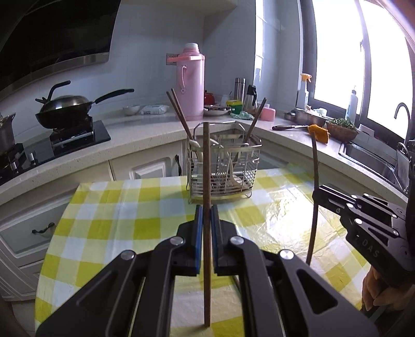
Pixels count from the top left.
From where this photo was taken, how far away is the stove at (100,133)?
Approximately 0.529 m.
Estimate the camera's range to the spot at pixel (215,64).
Approximately 1.002 m.
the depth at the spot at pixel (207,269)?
Approximately 0.102 m.
